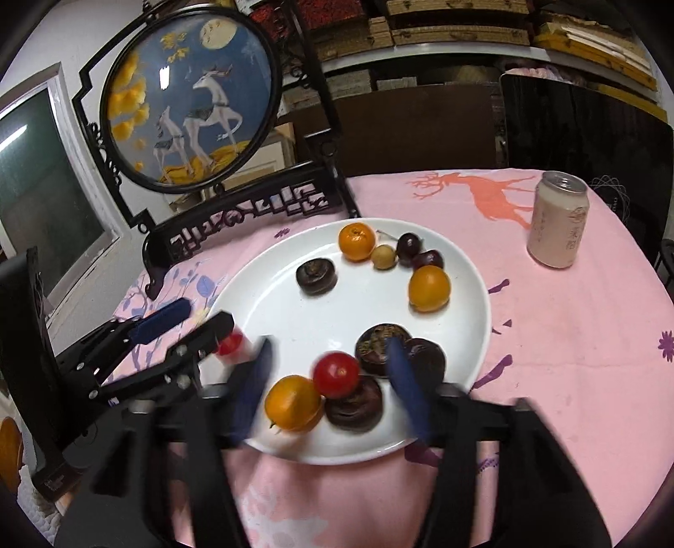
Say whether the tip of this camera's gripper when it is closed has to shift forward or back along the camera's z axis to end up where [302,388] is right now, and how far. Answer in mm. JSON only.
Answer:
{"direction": "forward", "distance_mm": 25}

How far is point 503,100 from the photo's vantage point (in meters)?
0.575

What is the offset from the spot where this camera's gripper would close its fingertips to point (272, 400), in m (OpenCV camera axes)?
(-0.041, 0.045, 0.024)

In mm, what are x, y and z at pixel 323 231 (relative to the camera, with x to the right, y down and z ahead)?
(-12, -52, 305)

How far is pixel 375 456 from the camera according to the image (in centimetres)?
11.4

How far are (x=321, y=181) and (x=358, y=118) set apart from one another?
28.07 inches

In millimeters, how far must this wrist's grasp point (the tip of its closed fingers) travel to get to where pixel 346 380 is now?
23

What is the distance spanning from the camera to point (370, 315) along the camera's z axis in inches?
8.93

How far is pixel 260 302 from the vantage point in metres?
0.274

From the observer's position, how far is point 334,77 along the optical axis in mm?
824

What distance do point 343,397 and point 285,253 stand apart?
0.199 metres

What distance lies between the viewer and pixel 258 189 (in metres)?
0.362

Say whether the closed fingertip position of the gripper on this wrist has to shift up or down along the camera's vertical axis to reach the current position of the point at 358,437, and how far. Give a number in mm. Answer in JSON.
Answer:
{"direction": "down", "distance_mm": 65}

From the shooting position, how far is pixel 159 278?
1.305 ft

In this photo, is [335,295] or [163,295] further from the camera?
[163,295]

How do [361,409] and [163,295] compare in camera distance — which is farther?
[163,295]

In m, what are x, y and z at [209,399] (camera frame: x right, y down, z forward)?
(-0.042, 0.042, 0.073)

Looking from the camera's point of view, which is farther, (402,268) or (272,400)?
(402,268)

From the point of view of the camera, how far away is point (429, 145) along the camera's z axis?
84.4 cm

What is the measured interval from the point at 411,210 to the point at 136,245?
50.75 inches

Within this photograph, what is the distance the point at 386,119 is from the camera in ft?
2.774

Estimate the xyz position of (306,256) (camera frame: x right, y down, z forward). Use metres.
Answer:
(-0.032, -0.023, 0.304)

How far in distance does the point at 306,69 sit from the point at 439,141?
0.742 meters

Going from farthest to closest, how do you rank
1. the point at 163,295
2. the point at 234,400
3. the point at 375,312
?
the point at 163,295 → the point at 375,312 → the point at 234,400

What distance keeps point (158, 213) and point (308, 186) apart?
3.804ft

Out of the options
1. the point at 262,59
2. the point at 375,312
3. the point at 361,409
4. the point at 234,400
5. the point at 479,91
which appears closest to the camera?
the point at 234,400

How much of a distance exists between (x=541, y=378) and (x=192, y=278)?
44.7 cm
